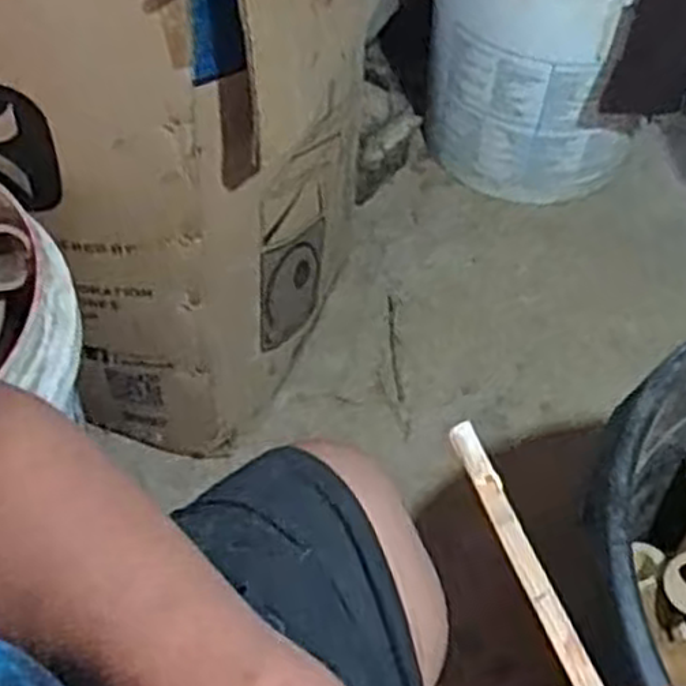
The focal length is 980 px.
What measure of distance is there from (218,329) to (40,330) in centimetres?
31.5

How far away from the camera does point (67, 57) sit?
0.80 m

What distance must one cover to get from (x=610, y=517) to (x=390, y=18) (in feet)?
4.11

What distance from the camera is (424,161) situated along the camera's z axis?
1.66 metres

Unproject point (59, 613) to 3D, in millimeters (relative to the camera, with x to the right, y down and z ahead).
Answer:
(-97, 92, 338)

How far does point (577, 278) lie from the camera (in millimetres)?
1469

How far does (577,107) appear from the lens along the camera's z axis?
1.43 metres

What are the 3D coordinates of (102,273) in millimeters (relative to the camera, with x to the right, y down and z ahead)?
(-242, -70, 986)

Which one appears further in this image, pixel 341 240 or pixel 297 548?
pixel 341 240

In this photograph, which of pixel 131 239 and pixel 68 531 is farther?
pixel 131 239

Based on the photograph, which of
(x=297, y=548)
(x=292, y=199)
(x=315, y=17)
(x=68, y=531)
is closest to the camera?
(x=68, y=531)

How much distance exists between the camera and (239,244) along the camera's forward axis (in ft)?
3.23

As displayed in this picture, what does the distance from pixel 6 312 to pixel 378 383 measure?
63.8 centimetres

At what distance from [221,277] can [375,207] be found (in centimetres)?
60.2

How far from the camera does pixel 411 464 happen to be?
126.2 cm

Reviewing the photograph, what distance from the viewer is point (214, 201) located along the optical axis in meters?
0.93

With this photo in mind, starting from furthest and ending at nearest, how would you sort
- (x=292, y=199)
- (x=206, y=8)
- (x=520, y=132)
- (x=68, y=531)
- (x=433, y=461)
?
(x=520, y=132), (x=433, y=461), (x=292, y=199), (x=206, y=8), (x=68, y=531)

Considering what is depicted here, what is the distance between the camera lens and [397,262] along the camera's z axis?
1505 millimetres

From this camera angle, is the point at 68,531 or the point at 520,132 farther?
the point at 520,132

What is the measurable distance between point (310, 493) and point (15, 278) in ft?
1.02

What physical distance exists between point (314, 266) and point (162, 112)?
1.267 ft

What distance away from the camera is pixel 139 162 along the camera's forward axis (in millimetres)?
892

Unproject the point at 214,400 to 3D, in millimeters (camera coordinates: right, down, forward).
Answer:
(-153, 68, 1167)
